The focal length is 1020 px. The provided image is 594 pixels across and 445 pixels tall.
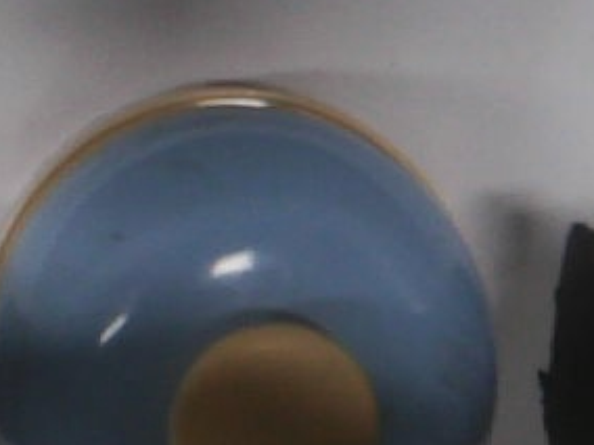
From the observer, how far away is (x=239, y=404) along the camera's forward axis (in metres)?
0.102

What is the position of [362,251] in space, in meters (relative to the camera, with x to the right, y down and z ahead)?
(0.007, 0.003, 0.109)

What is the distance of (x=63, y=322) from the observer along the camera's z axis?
0.107 m

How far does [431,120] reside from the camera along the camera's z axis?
0.147 m

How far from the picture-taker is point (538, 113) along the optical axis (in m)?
0.150

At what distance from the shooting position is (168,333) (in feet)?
0.345

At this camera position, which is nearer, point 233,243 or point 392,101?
point 233,243

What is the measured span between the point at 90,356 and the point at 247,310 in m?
0.017

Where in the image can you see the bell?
[235, 360]

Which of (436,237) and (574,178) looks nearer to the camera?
(436,237)

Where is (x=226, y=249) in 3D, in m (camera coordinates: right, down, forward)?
(-0.007, 0.003, 0.107)

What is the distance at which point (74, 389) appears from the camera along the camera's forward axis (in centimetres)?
10.6

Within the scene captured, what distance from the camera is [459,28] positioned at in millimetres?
146

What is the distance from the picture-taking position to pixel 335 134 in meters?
0.118

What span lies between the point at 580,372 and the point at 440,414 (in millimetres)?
15

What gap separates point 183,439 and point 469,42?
74mm

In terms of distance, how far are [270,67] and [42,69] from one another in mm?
32
